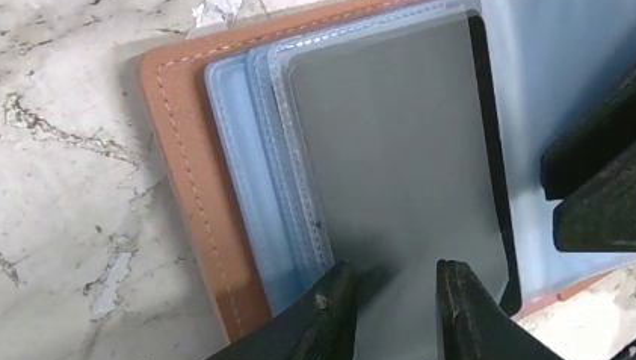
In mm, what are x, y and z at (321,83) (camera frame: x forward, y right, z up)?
(142, 1, 20)

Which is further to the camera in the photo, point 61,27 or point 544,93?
point 544,93

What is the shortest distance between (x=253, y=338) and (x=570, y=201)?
90 mm

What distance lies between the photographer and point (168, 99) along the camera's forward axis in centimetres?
13.6

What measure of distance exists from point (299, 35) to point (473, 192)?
6.0 centimetres

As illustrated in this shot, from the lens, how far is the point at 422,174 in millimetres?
158

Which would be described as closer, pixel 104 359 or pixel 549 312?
pixel 104 359

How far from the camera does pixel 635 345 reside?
0.233 meters

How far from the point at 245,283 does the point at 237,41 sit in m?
0.052

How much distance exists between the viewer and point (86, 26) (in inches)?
5.24

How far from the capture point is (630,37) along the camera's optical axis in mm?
180

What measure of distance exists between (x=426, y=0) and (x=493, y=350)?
0.094 meters

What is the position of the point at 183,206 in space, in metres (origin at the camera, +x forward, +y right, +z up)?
(0.141, -0.027, -0.006)

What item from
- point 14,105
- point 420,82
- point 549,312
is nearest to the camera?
point 14,105

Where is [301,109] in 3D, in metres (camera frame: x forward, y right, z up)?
(0.141, -0.003, 0.015)

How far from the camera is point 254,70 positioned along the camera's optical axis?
13.6 cm

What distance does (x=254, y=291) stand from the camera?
0.150m

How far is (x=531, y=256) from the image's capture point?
18.4cm

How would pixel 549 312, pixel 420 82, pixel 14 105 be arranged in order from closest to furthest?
pixel 14 105 → pixel 420 82 → pixel 549 312

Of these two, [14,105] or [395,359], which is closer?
[14,105]

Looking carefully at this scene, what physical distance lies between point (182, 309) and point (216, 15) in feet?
0.211

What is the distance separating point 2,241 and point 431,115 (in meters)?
0.093

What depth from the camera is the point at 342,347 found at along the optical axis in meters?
0.123
